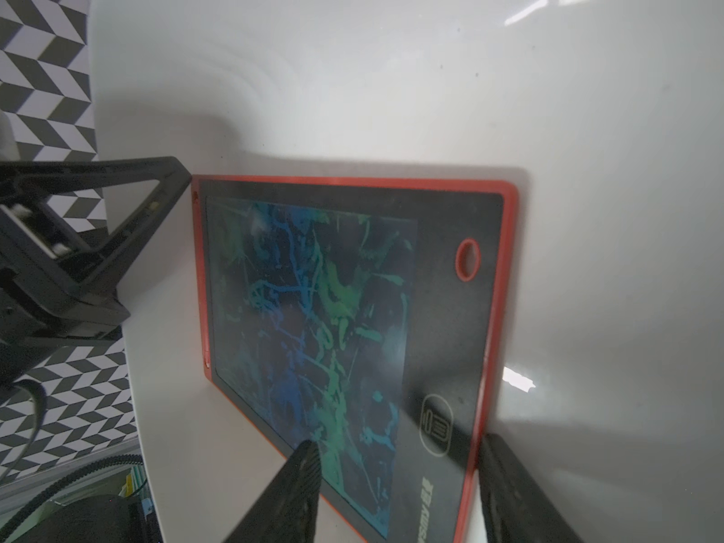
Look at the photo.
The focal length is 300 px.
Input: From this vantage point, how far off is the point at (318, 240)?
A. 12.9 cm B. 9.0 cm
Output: A.
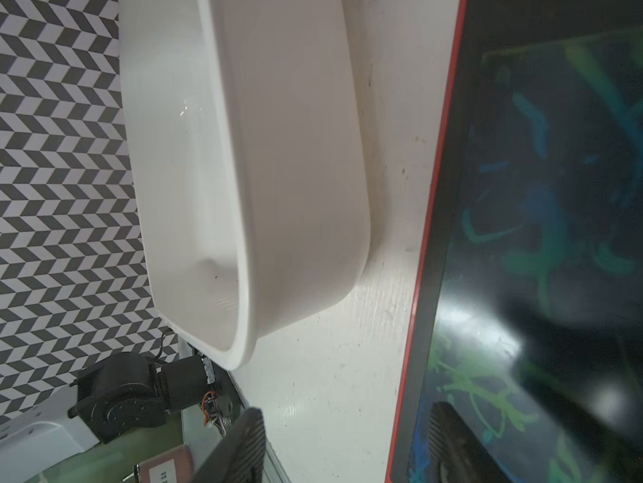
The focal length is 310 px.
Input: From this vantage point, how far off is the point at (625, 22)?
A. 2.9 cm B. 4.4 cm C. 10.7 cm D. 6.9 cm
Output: D.
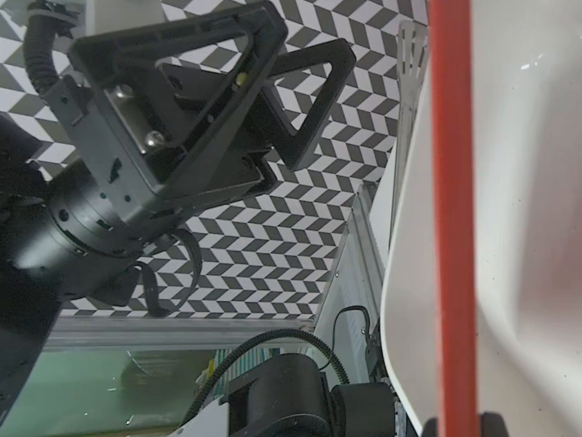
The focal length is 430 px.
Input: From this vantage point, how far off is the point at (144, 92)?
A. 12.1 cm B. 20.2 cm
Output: B.
